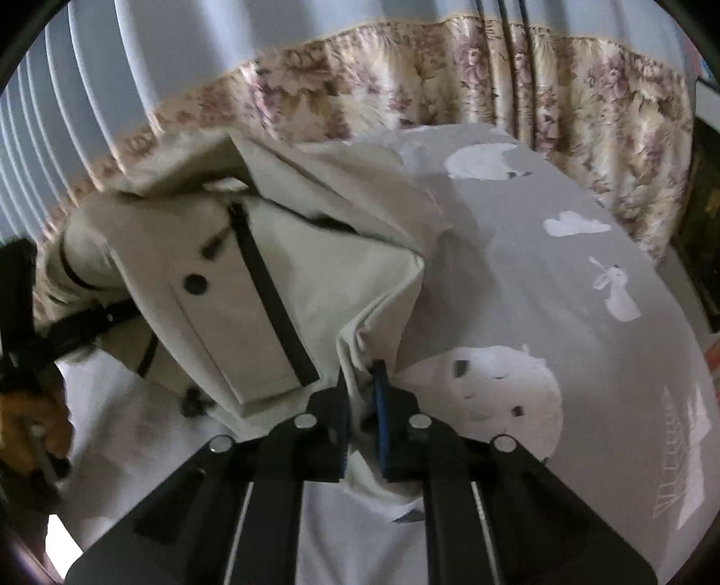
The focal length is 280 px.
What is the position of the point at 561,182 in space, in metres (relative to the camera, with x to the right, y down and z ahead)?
(0.232, -0.131, 0.238)

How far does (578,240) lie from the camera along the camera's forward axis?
0.176 meters

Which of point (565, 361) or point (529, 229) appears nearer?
point (565, 361)

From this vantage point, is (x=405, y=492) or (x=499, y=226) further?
(x=499, y=226)

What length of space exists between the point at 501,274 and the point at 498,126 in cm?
49.2

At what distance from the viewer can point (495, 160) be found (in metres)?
0.295

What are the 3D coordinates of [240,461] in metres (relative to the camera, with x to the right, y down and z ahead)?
(-0.035, 0.048, 0.064)

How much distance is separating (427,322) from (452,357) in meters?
0.028

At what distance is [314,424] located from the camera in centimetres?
7.5

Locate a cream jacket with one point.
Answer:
[252,275]

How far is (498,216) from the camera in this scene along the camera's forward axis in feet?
0.709

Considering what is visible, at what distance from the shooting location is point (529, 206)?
0.714 ft

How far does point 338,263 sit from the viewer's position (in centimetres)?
14.5

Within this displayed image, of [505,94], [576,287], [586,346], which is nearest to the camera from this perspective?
[586,346]

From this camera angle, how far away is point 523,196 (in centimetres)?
23.0

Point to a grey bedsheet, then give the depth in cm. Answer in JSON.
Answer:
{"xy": [563, 288], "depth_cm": 15.2}

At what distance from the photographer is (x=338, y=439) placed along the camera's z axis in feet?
0.243

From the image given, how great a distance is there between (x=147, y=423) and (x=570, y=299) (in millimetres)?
322

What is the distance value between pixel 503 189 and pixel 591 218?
0.100 m
